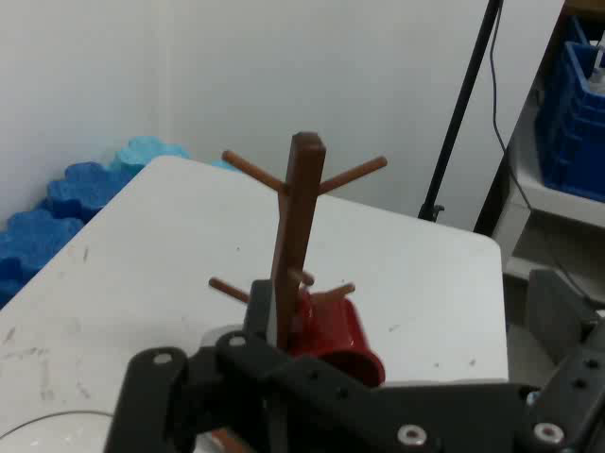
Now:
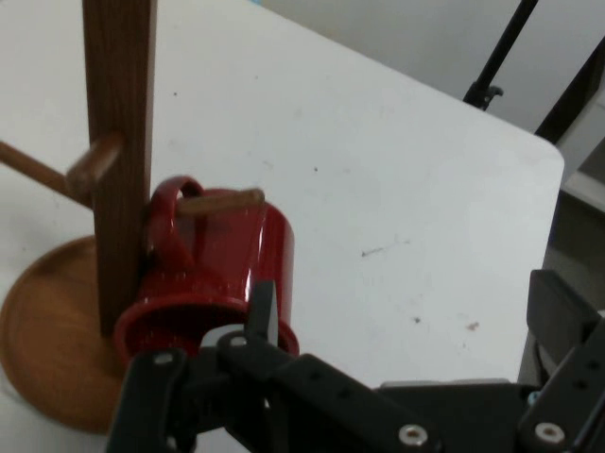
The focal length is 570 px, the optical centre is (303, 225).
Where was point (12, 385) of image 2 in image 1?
[209, 438]
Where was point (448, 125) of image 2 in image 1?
[417, 237]
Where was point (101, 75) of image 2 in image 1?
[287, 240]
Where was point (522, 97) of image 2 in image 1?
[456, 208]
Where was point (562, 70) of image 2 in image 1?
[481, 184]
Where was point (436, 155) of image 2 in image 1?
[415, 257]
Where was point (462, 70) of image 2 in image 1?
[408, 195]
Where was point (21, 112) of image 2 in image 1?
[145, 277]
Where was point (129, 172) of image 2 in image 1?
[290, 285]
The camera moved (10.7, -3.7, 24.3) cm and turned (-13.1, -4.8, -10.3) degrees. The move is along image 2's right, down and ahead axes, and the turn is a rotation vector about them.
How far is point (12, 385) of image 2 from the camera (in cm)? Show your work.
In image 1: (209, 438)
Lens distortion: small
With the camera's turn undone = (209, 438) rotated by (13.1, 4.8, 10.3) degrees = (238, 283)
Parallax in x = 238 - 12 = 226 px
Pixels from centre = 238 - 303 = -65 px
Depth = (focal length · move right - pixels from centre · move ahead) / parallax = (570 · 10.7 - (-65) · 24.3) / 226 = (6099 - (-1579.5)) / 226 = 7678.5 / 226 = 34.0 cm
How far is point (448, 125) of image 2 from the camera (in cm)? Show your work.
In image 1: (417, 237)
Lens distortion: small
With the camera's turn undone = (417, 237) rotated by (13.1, 4.8, 10.3) degrees = (478, 130)
Parallax in x = 478 - 448 = 30 px
Pixels from centre = 478 - 303 = 175 px
Depth = (focal length · move right - pixels from centre · move ahead) / parallax = (570 · 10.7 - 175 · 24.3) / 30 = (6099 - 4252.5) / 30 = 1846.5 / 30 = 61.5 cm
